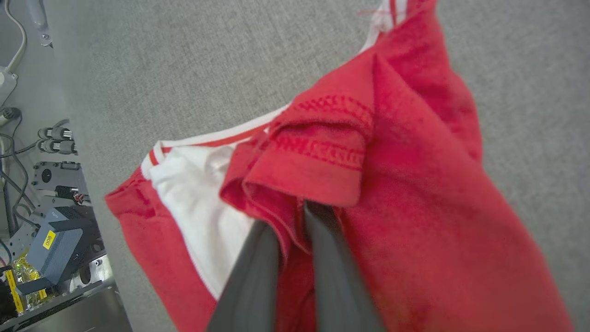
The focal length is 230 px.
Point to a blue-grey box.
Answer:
(55, 244)

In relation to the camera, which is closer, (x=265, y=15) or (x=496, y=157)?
(x=496, y=157)

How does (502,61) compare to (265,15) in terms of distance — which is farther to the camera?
(265,15)

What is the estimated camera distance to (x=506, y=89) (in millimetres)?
94

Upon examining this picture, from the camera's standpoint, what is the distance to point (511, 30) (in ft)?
0.313

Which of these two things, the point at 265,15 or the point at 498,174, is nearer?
the point at 498,174

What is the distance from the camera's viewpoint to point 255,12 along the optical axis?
12.9 centimetres

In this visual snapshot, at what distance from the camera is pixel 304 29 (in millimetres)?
122

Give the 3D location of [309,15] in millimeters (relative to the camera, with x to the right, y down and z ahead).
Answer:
(8, -80, 121)

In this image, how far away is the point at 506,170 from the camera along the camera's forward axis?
9.3cm

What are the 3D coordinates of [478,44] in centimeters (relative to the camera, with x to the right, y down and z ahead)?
(8.2, -5.3, 9.7)

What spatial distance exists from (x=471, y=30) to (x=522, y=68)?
0.028 metres

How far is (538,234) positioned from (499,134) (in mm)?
45

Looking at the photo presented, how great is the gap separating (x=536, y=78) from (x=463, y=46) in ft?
0.112

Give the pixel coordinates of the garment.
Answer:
(414,185)

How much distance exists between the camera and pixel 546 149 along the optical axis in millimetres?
91

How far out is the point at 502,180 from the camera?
0.093m

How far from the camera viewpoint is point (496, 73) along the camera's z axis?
0.095 m

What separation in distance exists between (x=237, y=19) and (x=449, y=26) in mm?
113
